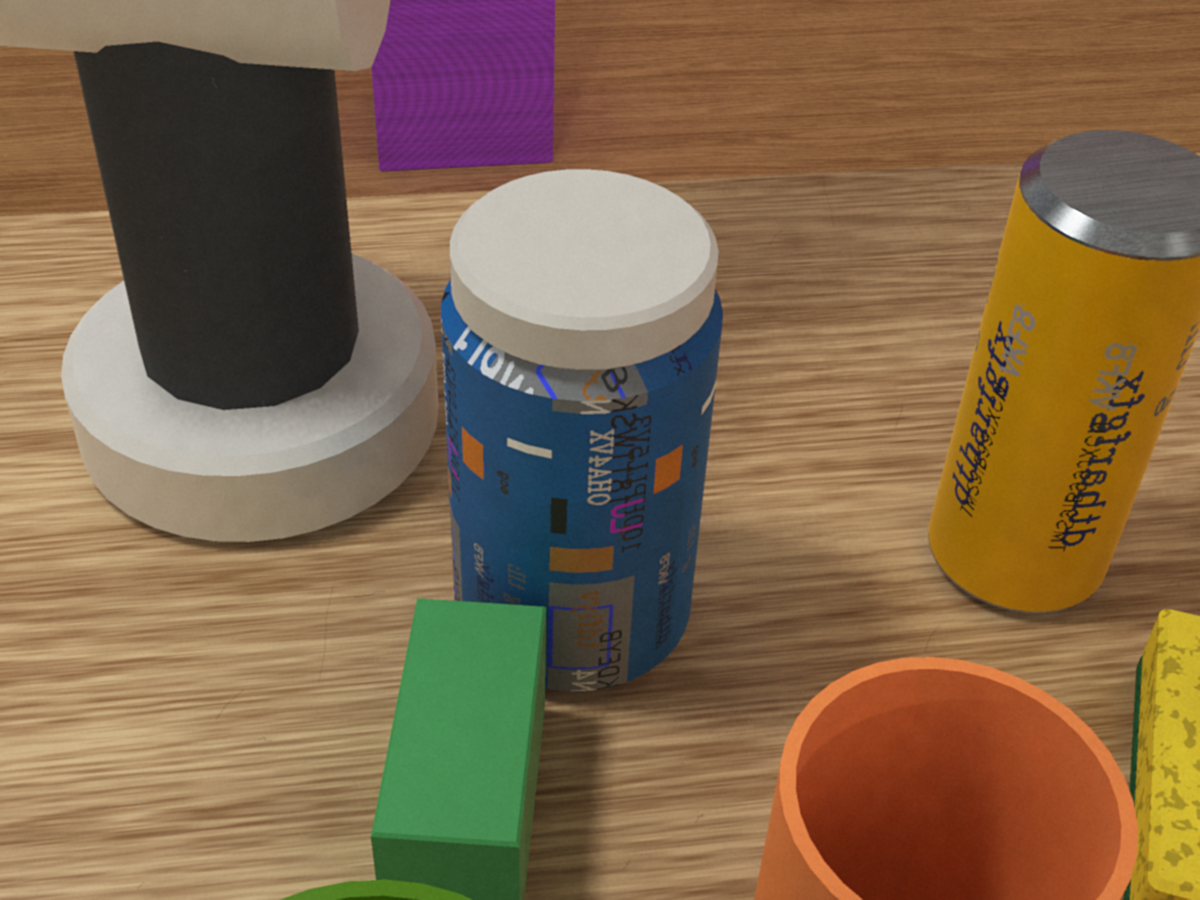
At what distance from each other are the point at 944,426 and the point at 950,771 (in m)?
0.20

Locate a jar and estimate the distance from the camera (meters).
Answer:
(581, 412), 0.347 meters

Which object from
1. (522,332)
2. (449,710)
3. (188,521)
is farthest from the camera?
(188,521)

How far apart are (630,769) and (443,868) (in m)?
0.07

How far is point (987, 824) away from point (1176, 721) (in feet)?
0.28

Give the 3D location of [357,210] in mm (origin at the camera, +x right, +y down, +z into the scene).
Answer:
(-92, -91, 587)

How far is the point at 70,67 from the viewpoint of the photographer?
202.9cm

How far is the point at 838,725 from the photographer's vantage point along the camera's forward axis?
1.024ft

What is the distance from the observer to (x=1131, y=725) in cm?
42.2

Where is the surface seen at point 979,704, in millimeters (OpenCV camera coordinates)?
(77, 52, 314)

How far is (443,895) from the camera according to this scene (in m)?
0.26

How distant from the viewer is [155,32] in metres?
0.36

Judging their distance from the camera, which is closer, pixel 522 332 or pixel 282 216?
pixel 522 332

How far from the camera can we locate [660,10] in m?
2.20

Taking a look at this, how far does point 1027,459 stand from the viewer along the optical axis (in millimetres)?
408

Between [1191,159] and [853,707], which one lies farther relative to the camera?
[1191,159]

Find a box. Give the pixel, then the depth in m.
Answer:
(464,750), 0.356 m

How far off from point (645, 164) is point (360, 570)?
1.51 m

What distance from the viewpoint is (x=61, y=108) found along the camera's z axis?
6.414 feet
